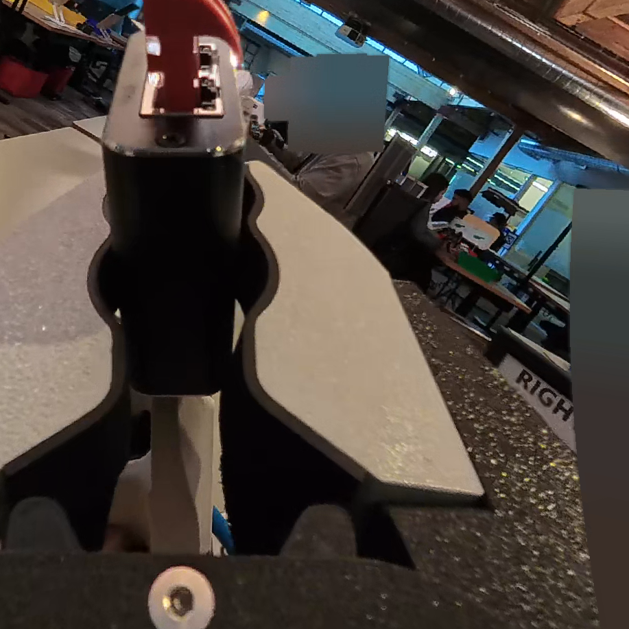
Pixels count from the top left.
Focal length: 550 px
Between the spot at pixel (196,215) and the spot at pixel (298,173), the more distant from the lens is the spot at pixel (298,173).
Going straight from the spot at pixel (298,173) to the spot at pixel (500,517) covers 2214 millimetres.
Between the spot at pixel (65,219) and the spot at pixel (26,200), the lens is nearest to the spot at pixel (65,219).
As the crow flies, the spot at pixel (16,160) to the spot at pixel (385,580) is 1411 millimetres.
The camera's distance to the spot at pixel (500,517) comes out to 71 millimetres.
